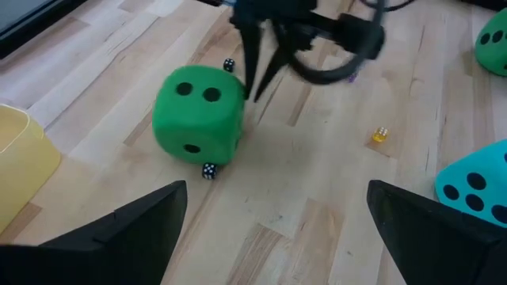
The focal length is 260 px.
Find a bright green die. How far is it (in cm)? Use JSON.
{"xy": [200, 104], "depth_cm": 23.6}
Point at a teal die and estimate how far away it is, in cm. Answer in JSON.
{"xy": [470, 184], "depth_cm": 24.6}
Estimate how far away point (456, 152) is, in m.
0.32
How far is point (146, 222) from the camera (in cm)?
7.5
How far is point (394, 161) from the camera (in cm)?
30.9
